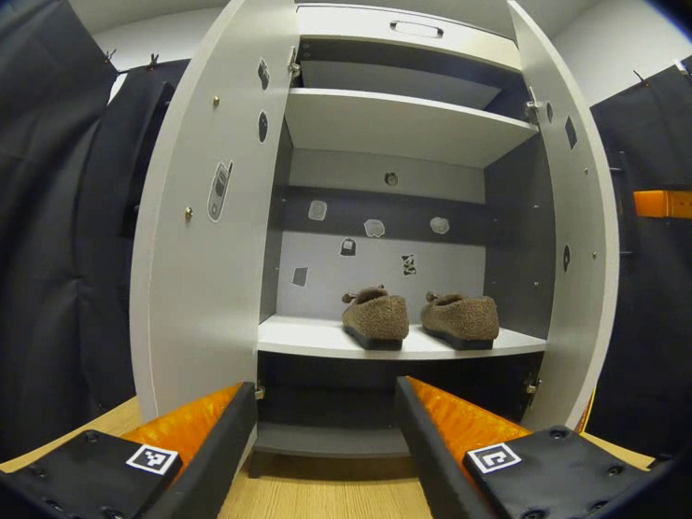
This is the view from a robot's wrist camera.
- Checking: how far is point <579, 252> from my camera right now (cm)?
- Point <579, 252> sits about 38.9 cm away.
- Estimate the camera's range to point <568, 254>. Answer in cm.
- The depth is 42.1 cm.
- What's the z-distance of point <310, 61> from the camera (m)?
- Maybe 0.544 m.
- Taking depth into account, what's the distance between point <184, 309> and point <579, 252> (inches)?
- Close to 21.6 in.
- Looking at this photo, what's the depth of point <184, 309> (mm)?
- 194 mm or so.
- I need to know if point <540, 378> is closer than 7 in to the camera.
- no
